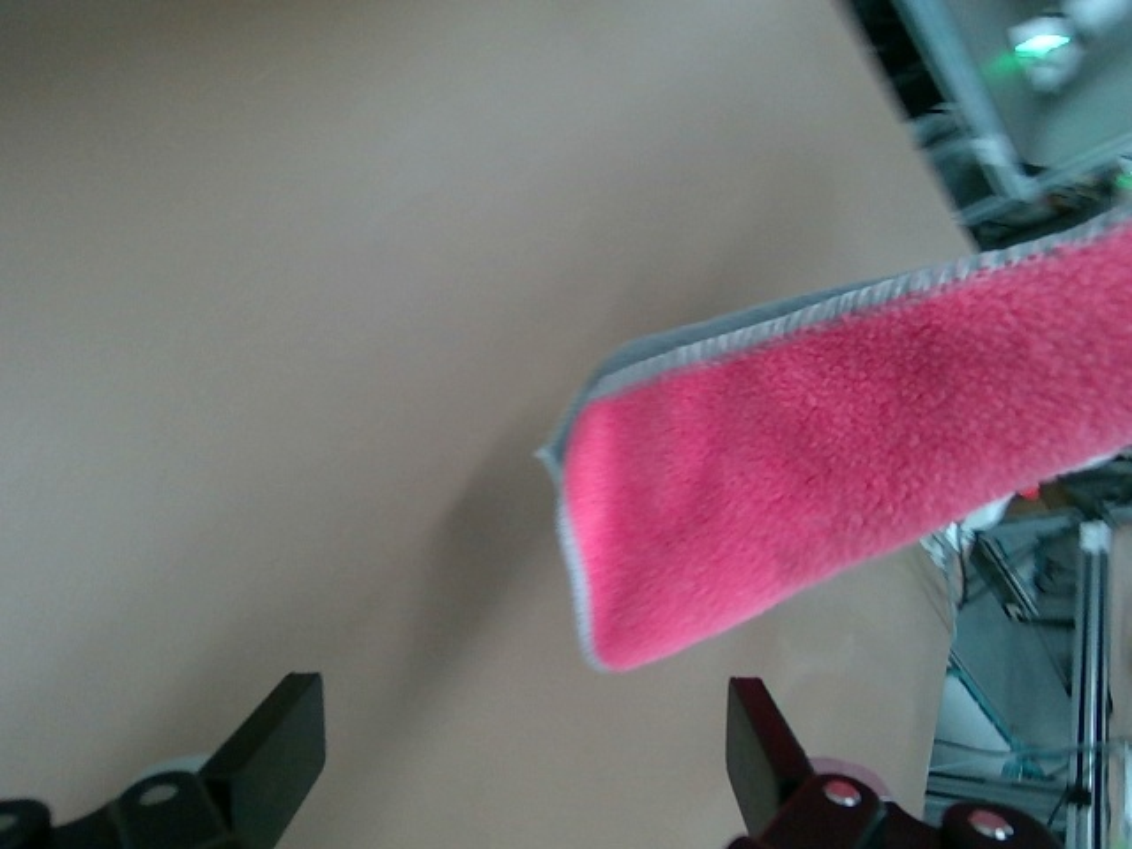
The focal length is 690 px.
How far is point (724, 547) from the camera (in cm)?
30.6
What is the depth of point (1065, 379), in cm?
27.7
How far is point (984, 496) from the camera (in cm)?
28.8
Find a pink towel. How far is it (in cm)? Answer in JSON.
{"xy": [832, 441], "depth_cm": 30.5}
